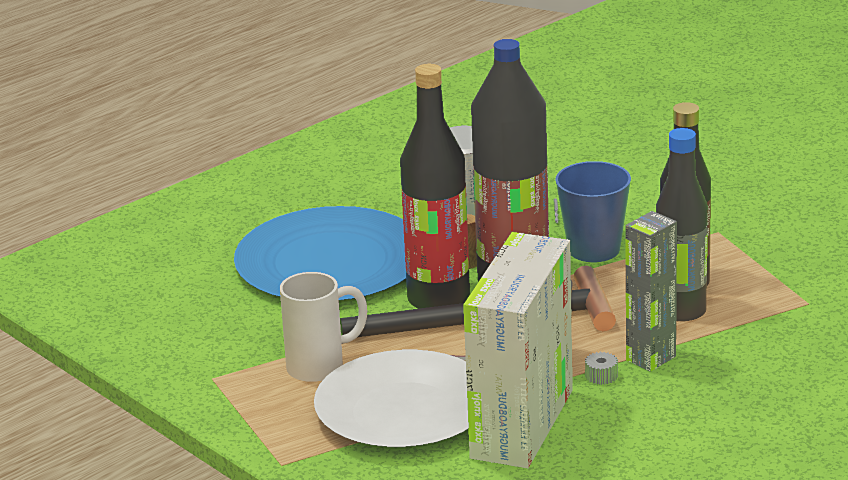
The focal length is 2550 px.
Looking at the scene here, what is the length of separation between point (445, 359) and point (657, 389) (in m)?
0.243

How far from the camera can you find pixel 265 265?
3136mm

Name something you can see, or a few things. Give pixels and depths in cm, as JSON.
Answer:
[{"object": "bottle", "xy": [691, 224], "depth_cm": 293.1}]

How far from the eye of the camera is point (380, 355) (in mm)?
2917

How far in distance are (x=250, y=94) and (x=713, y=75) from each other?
1.916 m

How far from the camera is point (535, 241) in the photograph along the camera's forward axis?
9.110 feet

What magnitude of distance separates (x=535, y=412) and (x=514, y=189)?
35.2 cm

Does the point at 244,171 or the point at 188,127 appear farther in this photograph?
the point at 188,127

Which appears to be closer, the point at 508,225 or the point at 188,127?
the point at 508,225

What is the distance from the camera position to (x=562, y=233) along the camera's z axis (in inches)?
125.67

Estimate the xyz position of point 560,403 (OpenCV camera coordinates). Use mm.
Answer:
(151, 181, 2830)

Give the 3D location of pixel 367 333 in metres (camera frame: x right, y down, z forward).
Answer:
(-0.066, 0.109, 2.982)

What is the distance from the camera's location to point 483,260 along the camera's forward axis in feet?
10.038

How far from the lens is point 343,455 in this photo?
2781 millimetres

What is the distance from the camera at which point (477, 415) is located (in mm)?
2730

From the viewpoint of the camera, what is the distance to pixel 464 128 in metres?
3.213

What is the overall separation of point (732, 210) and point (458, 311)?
437mm

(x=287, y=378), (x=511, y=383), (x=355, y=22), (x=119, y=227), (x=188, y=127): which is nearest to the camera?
(x=511, y=383)
